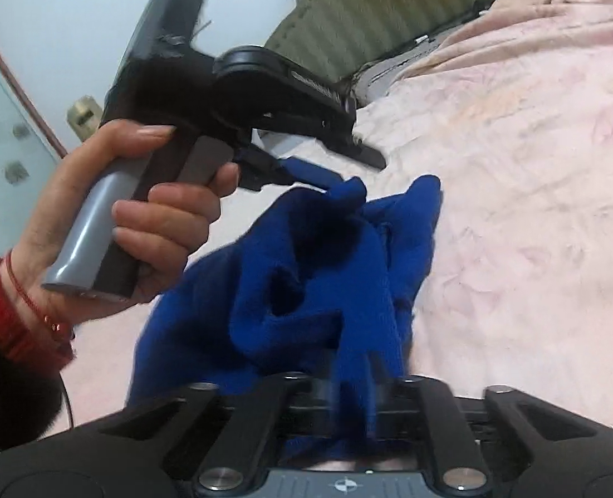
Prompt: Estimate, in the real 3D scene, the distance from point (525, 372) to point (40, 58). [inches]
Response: 77.7

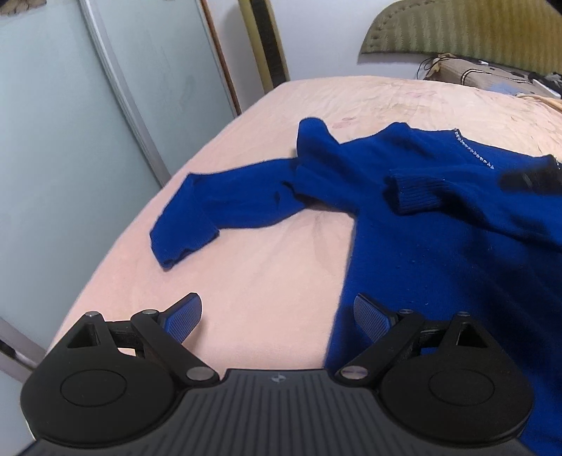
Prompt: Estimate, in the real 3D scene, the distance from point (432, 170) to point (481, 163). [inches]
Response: 3.6

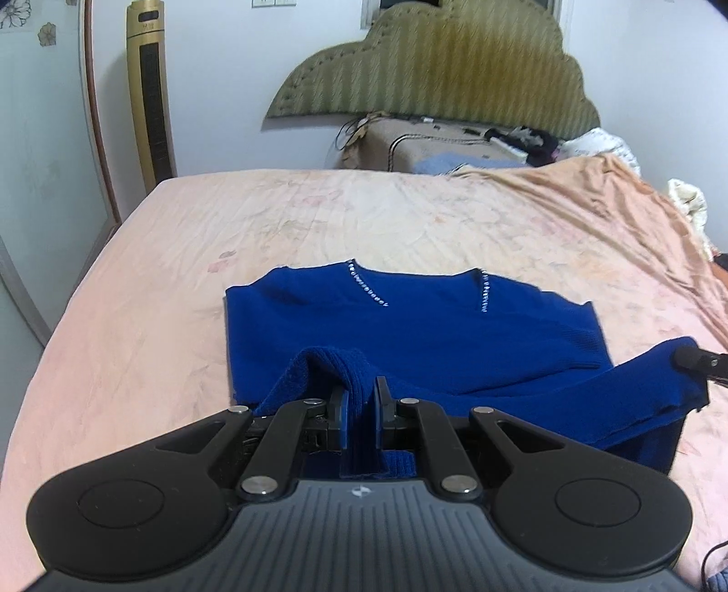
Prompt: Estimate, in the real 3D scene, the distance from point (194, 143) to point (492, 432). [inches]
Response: 58.3

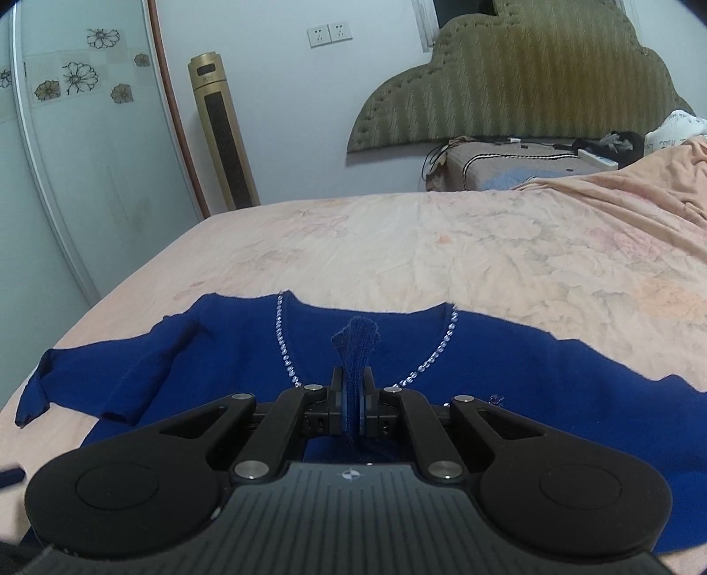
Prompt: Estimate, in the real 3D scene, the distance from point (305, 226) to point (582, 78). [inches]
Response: 55.3

